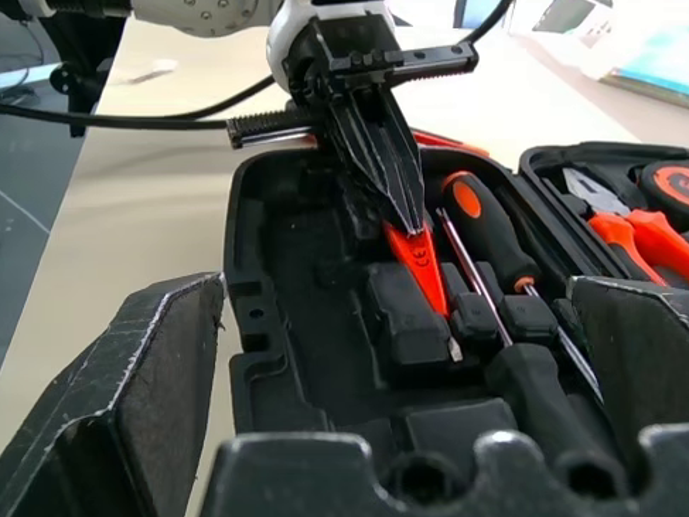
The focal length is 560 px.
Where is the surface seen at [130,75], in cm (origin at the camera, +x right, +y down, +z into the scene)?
(-15.8, -13.5, 42.0)

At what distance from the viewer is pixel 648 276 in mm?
216

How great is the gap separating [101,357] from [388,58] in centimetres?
20.1

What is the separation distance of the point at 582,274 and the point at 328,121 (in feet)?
0.41

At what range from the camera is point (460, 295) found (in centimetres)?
20.7

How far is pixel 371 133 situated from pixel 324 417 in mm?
129

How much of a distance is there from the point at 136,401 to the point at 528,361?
145 mm

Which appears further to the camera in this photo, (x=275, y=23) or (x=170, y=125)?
(x=170, y=125)

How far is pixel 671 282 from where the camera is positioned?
23.0 centimetres

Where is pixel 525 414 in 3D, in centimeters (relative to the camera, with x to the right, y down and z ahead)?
(5.6, 4.8, 16.9)

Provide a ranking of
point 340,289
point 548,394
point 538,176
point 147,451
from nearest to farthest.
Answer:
point 147,451 < point 548,394 < point 340,289 < point 538,176

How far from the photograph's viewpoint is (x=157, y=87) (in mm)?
407

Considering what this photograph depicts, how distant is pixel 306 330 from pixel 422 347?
1.74 inches

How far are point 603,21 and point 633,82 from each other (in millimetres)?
186

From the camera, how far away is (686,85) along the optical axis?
47.1cm

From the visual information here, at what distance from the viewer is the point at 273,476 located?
0.05 m

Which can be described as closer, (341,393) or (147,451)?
(147,451)

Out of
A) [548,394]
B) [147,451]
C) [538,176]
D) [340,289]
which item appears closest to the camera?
[147,451]

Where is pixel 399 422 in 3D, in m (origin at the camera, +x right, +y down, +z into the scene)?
(0.017, 0.049, 0.165)

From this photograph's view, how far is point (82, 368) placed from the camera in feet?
0.21

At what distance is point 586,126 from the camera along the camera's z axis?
0.43 meters

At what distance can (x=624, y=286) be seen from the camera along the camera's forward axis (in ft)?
0.27

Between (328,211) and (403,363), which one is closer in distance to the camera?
(403,363)
